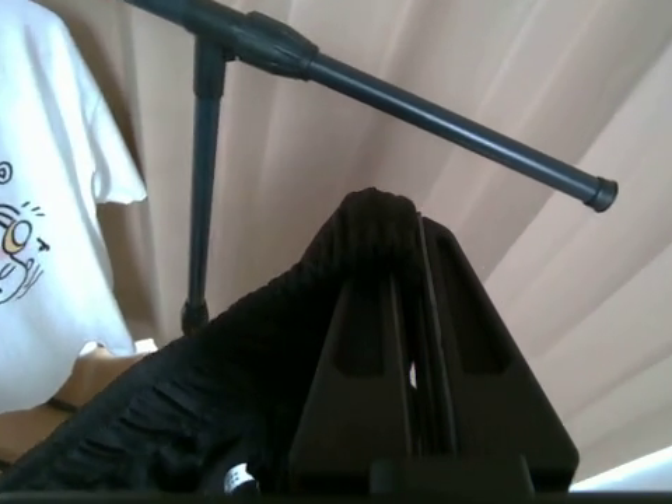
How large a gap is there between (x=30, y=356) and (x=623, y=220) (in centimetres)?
99.4

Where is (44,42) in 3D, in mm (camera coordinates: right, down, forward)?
(-345, -248, 561)

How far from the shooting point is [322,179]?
2.411 feet

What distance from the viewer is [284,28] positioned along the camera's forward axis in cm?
30.2

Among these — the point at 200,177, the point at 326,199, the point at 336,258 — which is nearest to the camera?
the point at 336,258

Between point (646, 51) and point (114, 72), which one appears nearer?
point (646, 51)

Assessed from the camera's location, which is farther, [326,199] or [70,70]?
[326,199]

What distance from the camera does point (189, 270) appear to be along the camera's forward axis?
508mm

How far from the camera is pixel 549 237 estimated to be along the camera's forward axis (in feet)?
2.11

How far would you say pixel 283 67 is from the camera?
30.6cm

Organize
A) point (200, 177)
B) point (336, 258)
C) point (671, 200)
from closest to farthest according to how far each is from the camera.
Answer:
point (336, 258), point (200, 177), point (671, 200)

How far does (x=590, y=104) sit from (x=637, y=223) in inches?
7.62

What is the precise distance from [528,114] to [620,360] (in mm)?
528

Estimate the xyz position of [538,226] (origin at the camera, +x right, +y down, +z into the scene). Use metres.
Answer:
(0.289, -0.038, 0.635)

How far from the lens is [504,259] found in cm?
70.1

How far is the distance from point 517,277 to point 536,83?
0.33 m

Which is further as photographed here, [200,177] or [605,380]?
[605,380]

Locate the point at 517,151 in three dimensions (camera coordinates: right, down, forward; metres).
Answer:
(0.122, -0.068, 0.301)

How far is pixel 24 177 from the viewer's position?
2.132ft

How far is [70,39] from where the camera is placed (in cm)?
58.3

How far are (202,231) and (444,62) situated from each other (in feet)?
1.08

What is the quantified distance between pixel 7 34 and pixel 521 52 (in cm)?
56.8

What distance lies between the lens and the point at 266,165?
2.271 ft
